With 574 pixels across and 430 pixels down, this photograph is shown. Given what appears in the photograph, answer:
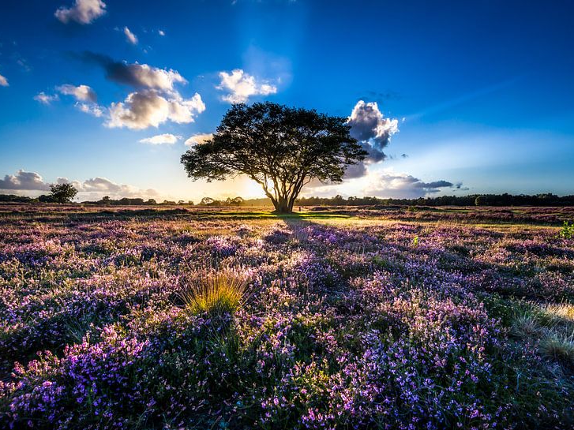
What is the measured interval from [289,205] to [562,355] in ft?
133

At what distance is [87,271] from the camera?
6355mm

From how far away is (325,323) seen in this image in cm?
391

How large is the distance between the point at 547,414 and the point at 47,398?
4.57 meters

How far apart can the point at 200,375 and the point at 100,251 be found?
797cm

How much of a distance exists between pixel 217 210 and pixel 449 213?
34.7 meters

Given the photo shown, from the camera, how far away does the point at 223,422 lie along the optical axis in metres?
2.48

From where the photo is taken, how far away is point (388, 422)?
2341 mm

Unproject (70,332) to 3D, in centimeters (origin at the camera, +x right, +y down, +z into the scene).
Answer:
(-308, 168, 378)

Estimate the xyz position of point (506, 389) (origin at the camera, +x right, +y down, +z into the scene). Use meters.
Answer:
(2.30, 1.83, 2.65)

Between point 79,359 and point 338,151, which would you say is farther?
point 338,151

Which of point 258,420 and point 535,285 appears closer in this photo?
point 258,420

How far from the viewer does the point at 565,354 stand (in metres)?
3.14

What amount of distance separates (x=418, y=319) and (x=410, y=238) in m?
9.52

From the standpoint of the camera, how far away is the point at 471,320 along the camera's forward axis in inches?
153

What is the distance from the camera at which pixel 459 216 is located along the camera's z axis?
28.5 metres

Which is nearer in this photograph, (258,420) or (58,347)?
(258,420)

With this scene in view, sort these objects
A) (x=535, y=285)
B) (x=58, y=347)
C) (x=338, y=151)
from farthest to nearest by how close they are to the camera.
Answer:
(x=338, y=151), (x=535, y=285), (x=58, y=347)

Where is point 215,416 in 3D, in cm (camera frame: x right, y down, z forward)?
(-70, 199, 258)

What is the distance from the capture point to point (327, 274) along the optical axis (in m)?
6.22

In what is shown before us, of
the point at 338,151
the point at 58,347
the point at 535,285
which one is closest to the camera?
the point at 58,347

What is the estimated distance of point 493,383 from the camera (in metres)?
2.64

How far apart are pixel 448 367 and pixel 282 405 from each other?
206 centimetres
